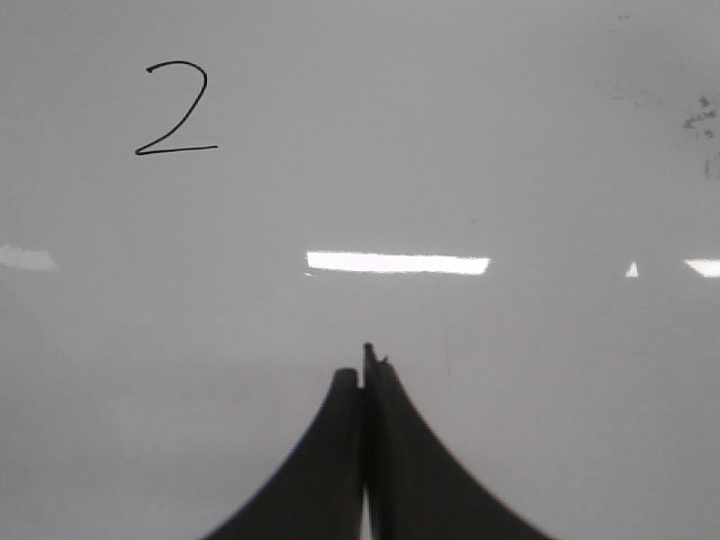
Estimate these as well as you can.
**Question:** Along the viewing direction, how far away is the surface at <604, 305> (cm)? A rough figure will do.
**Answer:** Approx. 36 cm.

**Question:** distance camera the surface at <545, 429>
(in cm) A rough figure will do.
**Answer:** Approx. 36 cm.

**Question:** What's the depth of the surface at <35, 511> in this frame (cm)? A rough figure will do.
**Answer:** Approx. 36 cm.

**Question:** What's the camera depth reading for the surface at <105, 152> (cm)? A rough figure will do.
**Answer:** Approx. 38 cm.

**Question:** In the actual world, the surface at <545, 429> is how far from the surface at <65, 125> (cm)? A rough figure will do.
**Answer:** Approx. 38 cm.

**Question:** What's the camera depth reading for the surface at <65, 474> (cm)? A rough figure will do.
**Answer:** Approx. 36 cm.

